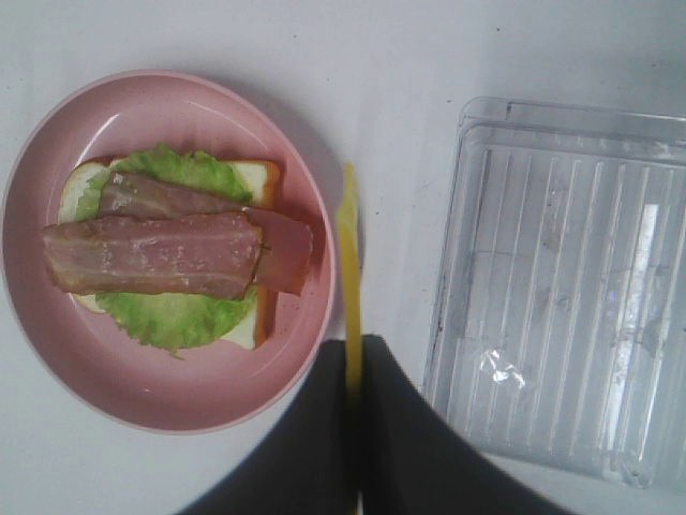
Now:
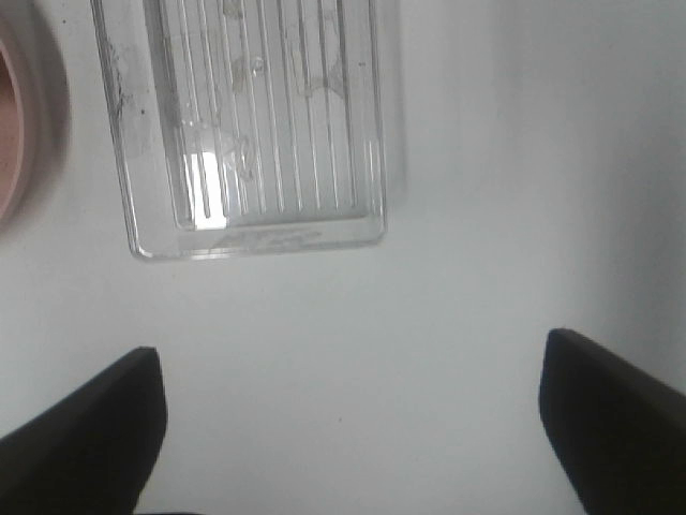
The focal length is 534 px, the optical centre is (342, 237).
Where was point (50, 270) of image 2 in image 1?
hidden
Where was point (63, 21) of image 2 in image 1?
[375, 215]
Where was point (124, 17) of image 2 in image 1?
[437, 225]
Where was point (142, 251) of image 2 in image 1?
hidden
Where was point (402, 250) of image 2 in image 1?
out of view
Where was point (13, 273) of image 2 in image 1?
[257, 426]
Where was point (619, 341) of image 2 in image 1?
out of view
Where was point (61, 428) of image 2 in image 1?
on the gripper
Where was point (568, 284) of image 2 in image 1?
out of view
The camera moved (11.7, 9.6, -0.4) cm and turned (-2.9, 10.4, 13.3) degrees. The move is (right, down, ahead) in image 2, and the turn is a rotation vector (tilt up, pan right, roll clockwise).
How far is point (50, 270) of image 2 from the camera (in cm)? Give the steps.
Match in image 1: hidden, so can't triangulate
Depth ≈ 33.3 cm
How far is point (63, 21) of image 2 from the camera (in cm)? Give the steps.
Match in image 1: (375, 215)
Lens distortion: small
Corrected for the turn = (375, 215) rotated by (2.9, -10.4, -13.3) degrees = (269, 192)
Parallax in x = 269 − 63 = 206 px
Pixels from centre = 269 − 342 = -73 px
Depth = (focal length × move right − pixels from centre × move ahead) / parallax = (534 × 11.7 − (-73) × (-0.4)) / 206 = (6247.8 − 29.2) / 206 = 6218.6 / 206 = 30.2 cm
